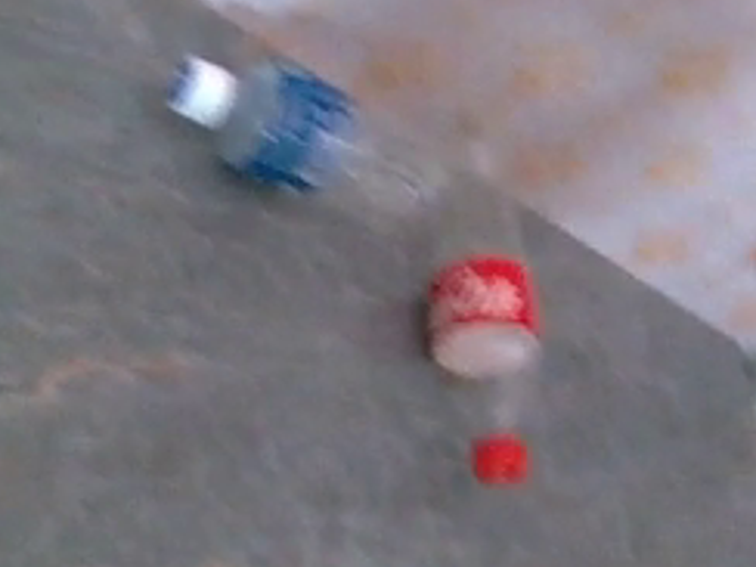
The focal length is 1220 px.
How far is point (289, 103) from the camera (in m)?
0.64
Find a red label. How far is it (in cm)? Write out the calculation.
Position in the image: (484, 286)
Edge pixels: (428, 298), (533, 294)
Apparent span = sqrt((533 - 428)^2 + (298 - 294)^2) = 105 px
Physical span ≈ 6.2 cm
Distance = focal length * physical span / apparent span = 1220 * 6.2 / 105 = 72.0 cm
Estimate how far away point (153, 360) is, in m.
0.57
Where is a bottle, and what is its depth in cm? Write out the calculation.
Position in the image: (286, 122)
Edge pixels: (284, 187), (326, 80)
Apparent span = sqrt((326 - 284)^2 + (187 - 80)^2) = 115 px
Physical span ≈ 6.1 cm
Distance = focal length * physical span / apparent span = 1220 * 6.1 / 115 = 64.7 cm
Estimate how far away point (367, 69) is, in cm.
77.8
